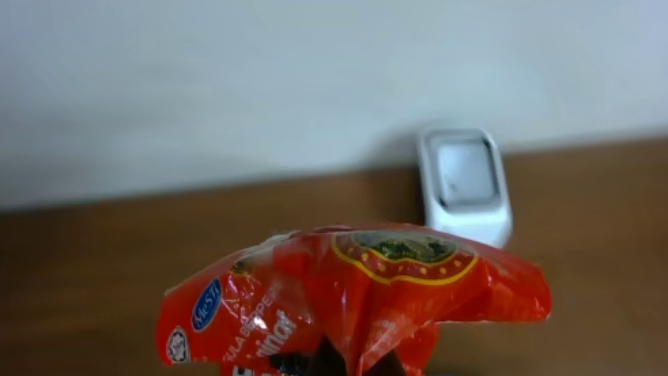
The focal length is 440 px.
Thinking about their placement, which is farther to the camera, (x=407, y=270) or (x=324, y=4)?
(x=324, y=4)

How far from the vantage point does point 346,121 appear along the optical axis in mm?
497

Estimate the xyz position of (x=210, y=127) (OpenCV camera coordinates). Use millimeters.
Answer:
(-129, -63, 471)

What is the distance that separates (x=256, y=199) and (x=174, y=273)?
12.2 centimetres

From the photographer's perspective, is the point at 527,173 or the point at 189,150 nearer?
the point at 189,150

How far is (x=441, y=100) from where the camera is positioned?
49.2 cm

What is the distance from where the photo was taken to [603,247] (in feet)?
1.697

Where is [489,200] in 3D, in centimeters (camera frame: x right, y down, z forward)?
(16.8, 1.4, 46.9)

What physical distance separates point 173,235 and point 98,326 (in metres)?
0.115

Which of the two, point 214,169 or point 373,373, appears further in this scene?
point 214,169

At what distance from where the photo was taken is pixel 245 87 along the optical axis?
434mm

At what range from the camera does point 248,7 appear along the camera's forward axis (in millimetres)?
366

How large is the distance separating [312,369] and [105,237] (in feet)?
1.624

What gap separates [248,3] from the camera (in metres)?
0.362

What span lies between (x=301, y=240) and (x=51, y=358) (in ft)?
1.432

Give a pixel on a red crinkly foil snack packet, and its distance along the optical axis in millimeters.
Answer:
[346,300], 84 millimeters

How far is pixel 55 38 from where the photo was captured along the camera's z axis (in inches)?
14.29

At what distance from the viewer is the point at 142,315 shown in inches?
17.90
